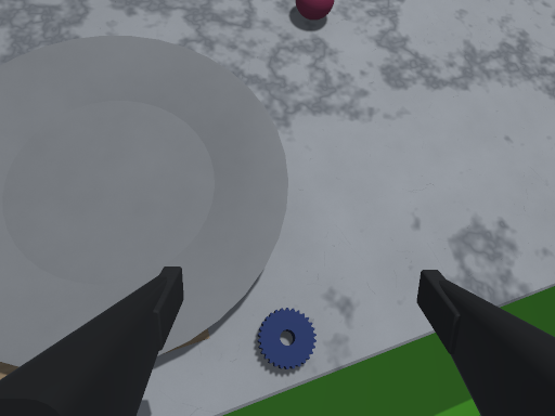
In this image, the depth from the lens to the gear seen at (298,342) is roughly 25 centimeters.
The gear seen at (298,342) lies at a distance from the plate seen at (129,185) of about 17 centimeters.
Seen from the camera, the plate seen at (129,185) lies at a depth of 29 centimeters.
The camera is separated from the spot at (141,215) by 28 centimeters.
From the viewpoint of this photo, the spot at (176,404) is 24 centimeters away.
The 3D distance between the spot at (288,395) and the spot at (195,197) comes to 98 centimeters.
